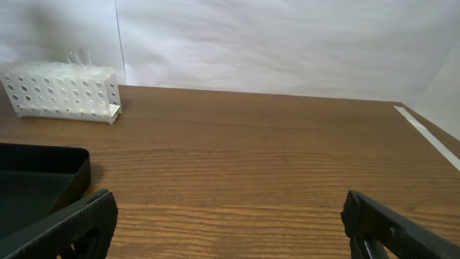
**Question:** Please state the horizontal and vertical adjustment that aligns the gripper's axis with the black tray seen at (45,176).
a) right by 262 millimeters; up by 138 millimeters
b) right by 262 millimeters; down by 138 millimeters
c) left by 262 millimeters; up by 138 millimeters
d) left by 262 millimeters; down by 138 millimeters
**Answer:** d

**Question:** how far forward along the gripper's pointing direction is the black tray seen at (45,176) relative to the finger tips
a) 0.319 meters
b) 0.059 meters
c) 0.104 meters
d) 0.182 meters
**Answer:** d

